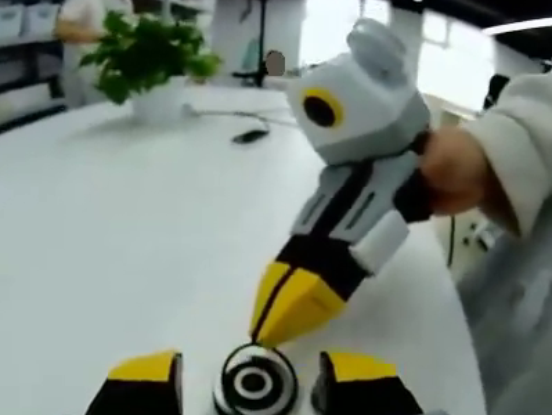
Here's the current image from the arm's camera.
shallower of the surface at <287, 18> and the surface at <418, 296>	The surface at <418, 296>.
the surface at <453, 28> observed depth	3.83 meters.
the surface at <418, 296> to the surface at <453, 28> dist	5.77 meters.
